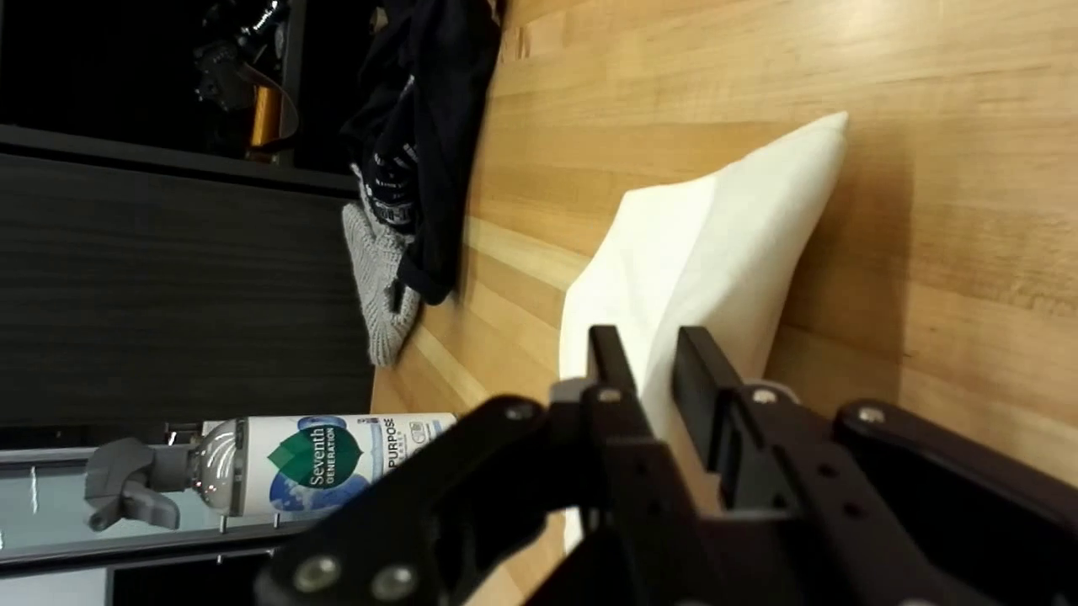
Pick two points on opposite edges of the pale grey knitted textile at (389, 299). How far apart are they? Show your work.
Physical span ≈ 15.4 cm
Edges: (372, 215), (399, 349)
Apparent span = √((399 - 372)² + (349 - 215)²) = 137 px
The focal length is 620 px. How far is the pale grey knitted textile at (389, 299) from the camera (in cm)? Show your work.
Depth = focal length × physical span / apparent span = 620 × 15.4 / 137 = 69.7 cm
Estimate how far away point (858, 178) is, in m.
0.217
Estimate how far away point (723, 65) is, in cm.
27.9
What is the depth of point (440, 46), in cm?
53.1
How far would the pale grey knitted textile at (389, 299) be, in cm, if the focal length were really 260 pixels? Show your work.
Depth = focal length × physical span / apparent span = 260 × 15.4 / 137 = 29.2 cm
